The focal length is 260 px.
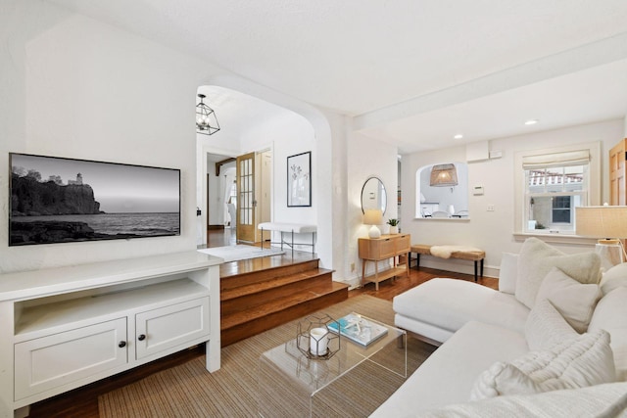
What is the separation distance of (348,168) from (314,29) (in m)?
2.17

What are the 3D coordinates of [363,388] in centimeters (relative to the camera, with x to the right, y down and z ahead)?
(36, 128, 189)

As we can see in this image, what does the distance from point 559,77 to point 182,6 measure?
130 inches

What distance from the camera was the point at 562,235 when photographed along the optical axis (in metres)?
4.08

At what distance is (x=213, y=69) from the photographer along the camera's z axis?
265cm

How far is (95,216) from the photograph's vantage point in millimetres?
1999

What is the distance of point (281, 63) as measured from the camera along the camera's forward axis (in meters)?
2.63

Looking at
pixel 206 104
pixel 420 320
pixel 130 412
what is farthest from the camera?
pixel 206 104

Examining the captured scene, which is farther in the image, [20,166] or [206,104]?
[206,104]

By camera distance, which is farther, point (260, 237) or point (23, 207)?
point (260, 237)

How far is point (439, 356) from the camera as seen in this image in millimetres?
1458

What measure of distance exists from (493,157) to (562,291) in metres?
3.77

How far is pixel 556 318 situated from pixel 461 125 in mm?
3238

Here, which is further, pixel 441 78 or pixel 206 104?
pixel 206 104

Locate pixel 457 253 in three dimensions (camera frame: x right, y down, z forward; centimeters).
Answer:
(256, 79, 472)

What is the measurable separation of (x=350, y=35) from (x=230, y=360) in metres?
2.90

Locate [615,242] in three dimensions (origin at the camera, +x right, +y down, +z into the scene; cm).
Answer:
(269, 30, 236)

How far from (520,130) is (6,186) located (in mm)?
5873

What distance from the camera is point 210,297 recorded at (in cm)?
206

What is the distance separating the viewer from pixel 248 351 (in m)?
2.36

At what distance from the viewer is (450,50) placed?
2430 mm

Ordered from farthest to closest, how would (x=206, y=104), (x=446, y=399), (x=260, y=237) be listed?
(x=260, y=237), (x=206, y=104), (x=446, y=399)

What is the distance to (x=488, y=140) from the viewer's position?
4707mm
